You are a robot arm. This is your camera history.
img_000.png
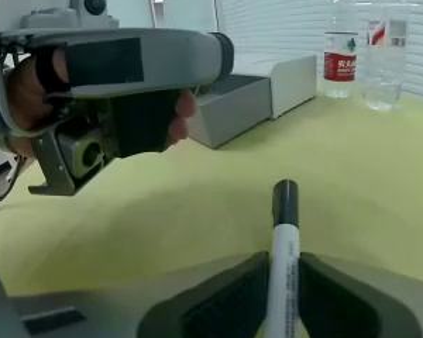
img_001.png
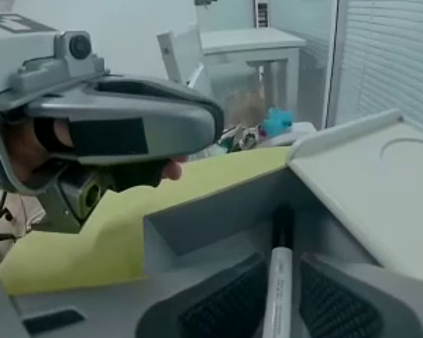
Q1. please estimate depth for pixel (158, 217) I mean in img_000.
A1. 8.5 inches

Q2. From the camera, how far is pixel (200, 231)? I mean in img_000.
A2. 7.4 inches

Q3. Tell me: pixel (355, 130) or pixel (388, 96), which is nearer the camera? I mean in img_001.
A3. Pixel (355, 130)

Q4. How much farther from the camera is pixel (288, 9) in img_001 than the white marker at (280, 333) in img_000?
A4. 34.8 inches

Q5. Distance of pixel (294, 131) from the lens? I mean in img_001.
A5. 28.2 inches

